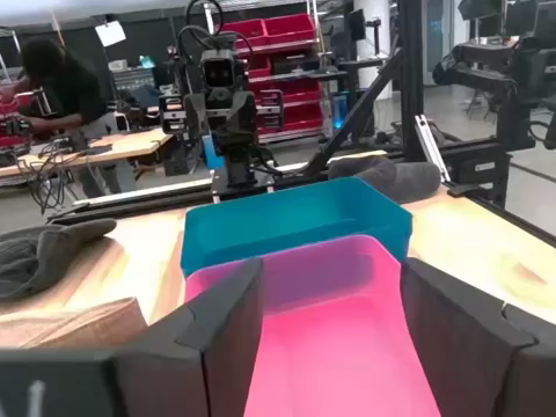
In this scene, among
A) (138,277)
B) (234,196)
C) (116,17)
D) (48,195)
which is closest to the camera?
(138,277)

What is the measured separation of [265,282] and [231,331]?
12.04 inches

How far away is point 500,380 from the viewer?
0.194ft

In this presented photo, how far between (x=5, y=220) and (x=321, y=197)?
12.089ft

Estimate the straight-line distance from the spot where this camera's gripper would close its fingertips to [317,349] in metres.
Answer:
0.256

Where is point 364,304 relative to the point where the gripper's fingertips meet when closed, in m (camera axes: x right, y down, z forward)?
(0.074, 0.080, 0.279)

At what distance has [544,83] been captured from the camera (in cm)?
66.6

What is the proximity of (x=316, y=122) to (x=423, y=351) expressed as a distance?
16.292 ft

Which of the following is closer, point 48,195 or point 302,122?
point 48,195

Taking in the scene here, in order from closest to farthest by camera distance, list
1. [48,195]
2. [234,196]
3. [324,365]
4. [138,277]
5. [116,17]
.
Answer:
[324,365]
[138,277]
[234,196]
[48,195]
[116,17]

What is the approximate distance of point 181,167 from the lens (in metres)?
2.370

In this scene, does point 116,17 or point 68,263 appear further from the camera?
point 116,17

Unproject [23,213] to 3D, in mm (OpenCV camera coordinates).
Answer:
(-2238, 47, 3423)

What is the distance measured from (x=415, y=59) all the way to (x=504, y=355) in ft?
2.522

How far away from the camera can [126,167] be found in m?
2.268

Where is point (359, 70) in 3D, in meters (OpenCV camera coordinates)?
(0.952, -1.608, 4.311)

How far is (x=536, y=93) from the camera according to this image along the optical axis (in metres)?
0.695

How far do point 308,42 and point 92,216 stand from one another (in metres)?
4.509

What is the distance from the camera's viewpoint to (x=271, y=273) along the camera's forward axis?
372 mm

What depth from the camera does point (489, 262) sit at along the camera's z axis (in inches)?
16.62

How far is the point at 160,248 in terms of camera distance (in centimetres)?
59.6

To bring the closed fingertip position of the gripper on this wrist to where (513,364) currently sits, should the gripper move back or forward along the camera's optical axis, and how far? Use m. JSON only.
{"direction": "back", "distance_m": 0.052}

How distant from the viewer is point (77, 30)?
4.666 m

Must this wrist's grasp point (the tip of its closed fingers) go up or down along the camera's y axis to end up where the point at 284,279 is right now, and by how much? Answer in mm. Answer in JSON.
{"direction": "down", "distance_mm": 52}

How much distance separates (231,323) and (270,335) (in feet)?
1.025

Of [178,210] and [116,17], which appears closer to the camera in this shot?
[178,210]

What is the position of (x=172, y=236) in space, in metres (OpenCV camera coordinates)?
(-0.175, 0.047, 0.634)
